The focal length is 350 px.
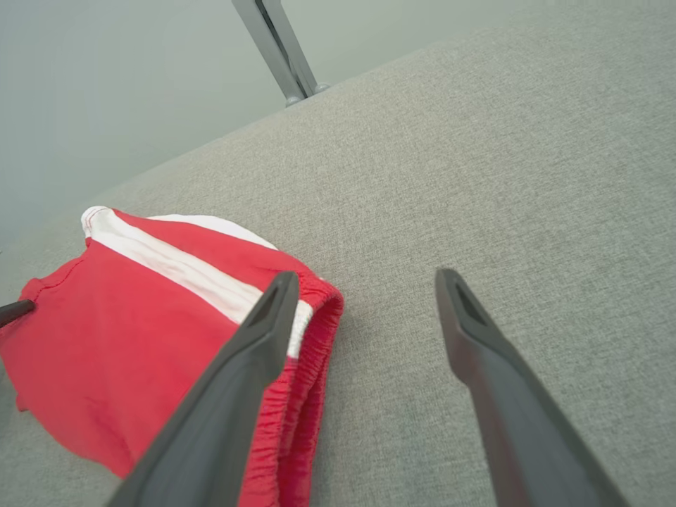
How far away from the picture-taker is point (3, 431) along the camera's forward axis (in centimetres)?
25.7

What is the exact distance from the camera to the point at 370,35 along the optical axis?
26.52 inches

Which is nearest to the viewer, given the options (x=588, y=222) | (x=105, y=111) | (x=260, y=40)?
(x=588, y=222)

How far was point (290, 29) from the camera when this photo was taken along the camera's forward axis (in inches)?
26.14

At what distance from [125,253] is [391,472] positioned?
0.854 feet

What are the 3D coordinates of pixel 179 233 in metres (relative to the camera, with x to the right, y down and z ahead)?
(-0.126, -0.016, 0.282)

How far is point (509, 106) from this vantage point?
25.0 cm

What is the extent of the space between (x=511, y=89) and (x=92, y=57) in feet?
2.553

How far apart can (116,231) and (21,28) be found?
635 mm

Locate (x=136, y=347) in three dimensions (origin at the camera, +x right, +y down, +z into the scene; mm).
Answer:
(-128, 60, 225)

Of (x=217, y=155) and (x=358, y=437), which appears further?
(x=217, y=155)

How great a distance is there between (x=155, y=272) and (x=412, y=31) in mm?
669

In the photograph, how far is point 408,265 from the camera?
0.659ft

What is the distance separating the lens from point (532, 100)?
246mm

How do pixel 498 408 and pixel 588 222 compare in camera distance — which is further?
pixel 588 222

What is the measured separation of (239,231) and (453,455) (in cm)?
20.0

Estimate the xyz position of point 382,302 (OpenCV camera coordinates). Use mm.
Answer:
(25, 28, 194)

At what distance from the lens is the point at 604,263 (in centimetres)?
16.1

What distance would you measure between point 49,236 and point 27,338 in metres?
0.213

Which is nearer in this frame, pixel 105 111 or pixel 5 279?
pixel 5 279

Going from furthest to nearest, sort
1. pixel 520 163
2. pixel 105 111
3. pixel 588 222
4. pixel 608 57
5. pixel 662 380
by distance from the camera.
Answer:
pixel 105 111 > pixel 608 57 > pixel 520 163 > pixel 588 222 > pixel 662 380

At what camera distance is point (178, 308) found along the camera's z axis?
23.2 cm

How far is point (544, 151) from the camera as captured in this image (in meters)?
0.213
